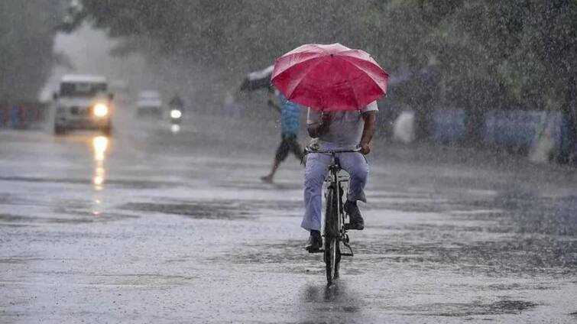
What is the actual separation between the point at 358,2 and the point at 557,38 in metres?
15.4

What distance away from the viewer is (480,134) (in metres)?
46.1

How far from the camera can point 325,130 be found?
11.4 meters

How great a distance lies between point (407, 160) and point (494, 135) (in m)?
9.94

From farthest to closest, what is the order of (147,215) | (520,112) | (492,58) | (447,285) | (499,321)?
1. (520,112)
2. (492,58)
3. (147,215)
4. (447,285)
5. (499,321)

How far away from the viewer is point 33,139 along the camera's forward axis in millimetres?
42219

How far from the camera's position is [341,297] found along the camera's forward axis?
1012 centimetres

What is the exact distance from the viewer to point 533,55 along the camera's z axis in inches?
1302

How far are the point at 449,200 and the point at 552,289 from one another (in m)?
9.89

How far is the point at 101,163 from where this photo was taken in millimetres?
28922

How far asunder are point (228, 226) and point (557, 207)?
230 inches

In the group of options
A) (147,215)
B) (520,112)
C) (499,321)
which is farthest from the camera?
(520,112)

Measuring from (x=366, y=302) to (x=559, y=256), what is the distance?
3.80 metres

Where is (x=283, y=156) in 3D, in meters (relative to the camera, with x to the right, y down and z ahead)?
(-0.09, -0.09, 24.17)

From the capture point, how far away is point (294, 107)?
23.7 meters

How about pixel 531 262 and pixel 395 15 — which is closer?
pixel 531 262

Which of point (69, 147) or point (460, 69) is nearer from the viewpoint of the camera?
point (69, 147)

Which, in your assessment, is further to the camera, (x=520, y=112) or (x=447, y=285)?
(x=520, y=112)

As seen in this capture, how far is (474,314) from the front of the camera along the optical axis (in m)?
9.41

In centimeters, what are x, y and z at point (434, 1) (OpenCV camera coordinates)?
(334, -366, 3347)

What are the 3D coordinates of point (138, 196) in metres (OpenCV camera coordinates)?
(-2.03, 0.47, 19.83)

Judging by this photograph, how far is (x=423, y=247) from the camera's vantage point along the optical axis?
13.7 m

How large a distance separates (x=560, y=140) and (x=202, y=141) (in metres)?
13.7
